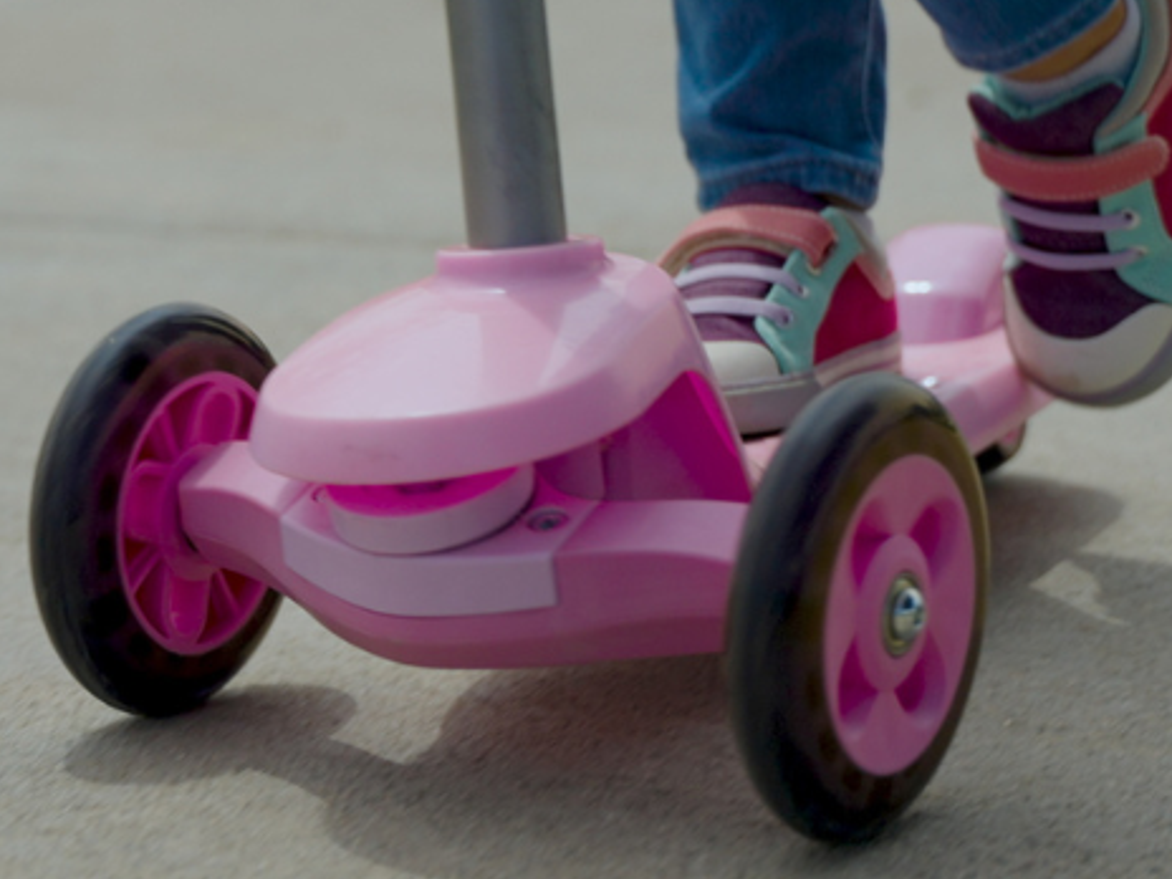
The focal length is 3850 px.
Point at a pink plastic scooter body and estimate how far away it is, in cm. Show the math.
Position in the image: (574, 433)
Edges: (188, 539), (998, 342)
Apparent size = √((998 - 188)² + (539 - 342)²) = 834 px
Actual size ≈ 23.4 cm
Distance from the camera = focal length · actual size / apparent size = 3850 · 23.4 / 834 = 108.0 cm
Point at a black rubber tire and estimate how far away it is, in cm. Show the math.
Position in the image: (801, 597)
Edges: (801, 829), (867, 375)
Apparent size = √((867 - 801)² + (829 - 375)²) = 459 px
Actual size ≈ 12.1 cm
Distance from the camera = focal length · actual size / apparent size = 3850 · 12.1 / 459 = 101.5 cm
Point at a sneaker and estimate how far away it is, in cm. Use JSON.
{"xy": [1120, 180], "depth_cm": 122.7}
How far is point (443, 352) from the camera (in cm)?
107.7
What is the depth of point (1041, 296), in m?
1.260
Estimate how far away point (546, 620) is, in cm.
107.5
